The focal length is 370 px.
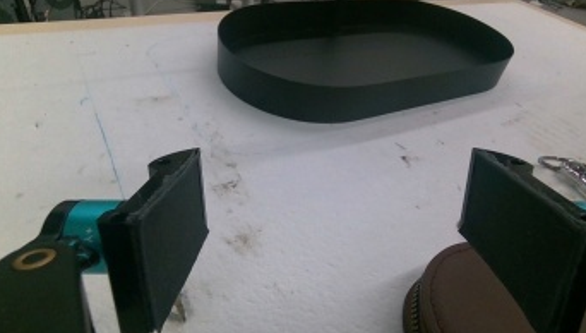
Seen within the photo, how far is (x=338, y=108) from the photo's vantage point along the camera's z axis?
0.26 metres

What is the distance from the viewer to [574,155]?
0.927ft

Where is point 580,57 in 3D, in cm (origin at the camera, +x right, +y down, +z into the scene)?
(35.8, -13.6, 45.2)

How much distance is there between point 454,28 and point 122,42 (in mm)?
346

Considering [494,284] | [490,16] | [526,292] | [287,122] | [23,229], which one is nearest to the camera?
[526,292]

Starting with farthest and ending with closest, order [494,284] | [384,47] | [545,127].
[384,47]
[545,127]
[494,284]

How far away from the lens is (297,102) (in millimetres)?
258

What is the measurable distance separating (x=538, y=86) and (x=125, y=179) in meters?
0.39

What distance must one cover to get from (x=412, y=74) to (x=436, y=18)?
0.12 metres

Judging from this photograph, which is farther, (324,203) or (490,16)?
(490,16)

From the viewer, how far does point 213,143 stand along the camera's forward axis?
0.779ft

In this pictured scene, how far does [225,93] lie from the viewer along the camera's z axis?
11.13 inches

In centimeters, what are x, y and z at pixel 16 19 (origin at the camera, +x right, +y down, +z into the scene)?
(-85.2, -45.2, 116.0)

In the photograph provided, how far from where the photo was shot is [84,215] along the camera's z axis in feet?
0.26

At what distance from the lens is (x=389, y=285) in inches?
6.89

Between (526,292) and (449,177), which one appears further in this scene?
(449,177)

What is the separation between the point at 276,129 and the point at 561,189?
198 millimetres

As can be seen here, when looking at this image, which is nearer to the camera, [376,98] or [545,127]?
[376,98]

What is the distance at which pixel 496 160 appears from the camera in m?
0.09

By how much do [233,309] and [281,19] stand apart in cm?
28.7

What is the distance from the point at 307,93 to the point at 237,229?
110 millimetres

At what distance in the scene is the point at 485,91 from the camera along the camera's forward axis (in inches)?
13.49

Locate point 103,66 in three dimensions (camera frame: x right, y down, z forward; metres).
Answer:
(-0.146, -0.077, 0.290)
